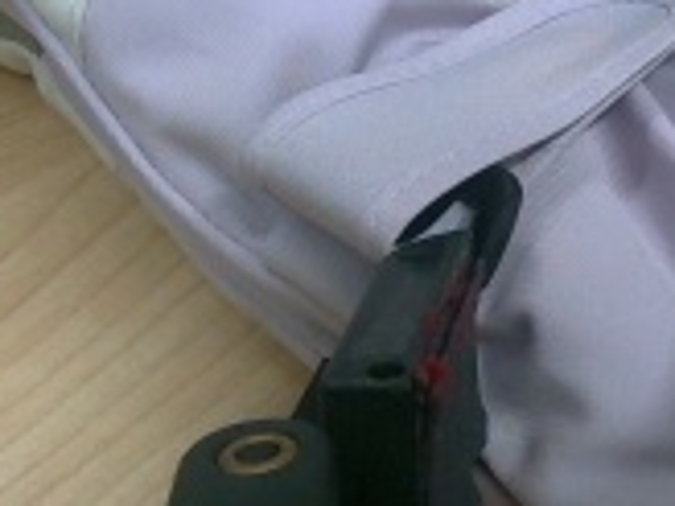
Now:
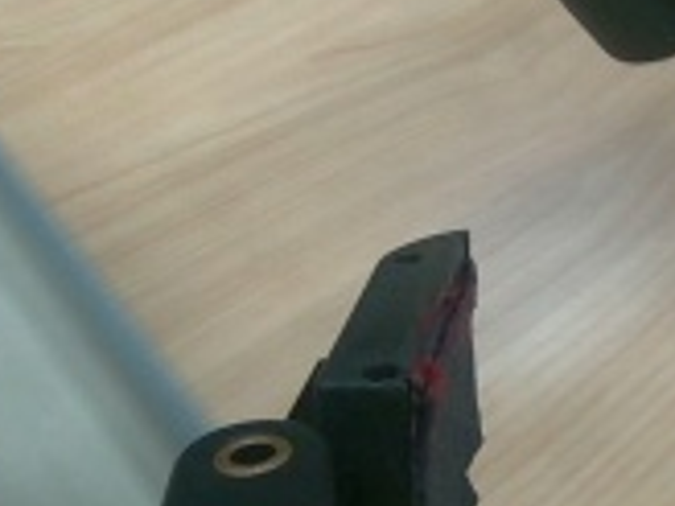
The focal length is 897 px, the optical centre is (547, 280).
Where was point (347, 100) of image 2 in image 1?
out of view
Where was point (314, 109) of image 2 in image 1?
out of view
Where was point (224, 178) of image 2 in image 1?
out of view
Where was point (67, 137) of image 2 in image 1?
out of view
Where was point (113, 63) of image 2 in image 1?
out of view
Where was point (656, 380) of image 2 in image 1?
out of view
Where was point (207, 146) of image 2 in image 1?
out of view
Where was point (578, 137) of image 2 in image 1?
out of view
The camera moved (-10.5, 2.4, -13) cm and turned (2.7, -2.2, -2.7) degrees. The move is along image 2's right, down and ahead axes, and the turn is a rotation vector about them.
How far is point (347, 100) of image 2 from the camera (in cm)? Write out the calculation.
In image 1: out of view, so can't triangulate
Estimated depth ≈ 29.5 cm
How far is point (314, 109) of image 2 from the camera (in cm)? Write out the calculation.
In image 1: out of view, so can't triangulate
Estimated depth ≈ 29.1 cm
